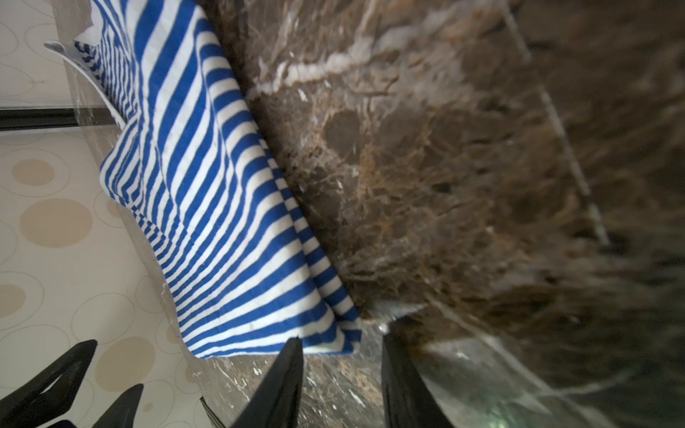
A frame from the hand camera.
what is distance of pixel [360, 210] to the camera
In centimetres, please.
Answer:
8.5 centimetres
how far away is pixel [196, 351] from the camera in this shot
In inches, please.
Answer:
8.7 inches
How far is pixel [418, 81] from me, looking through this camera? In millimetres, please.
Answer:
61 millimetres
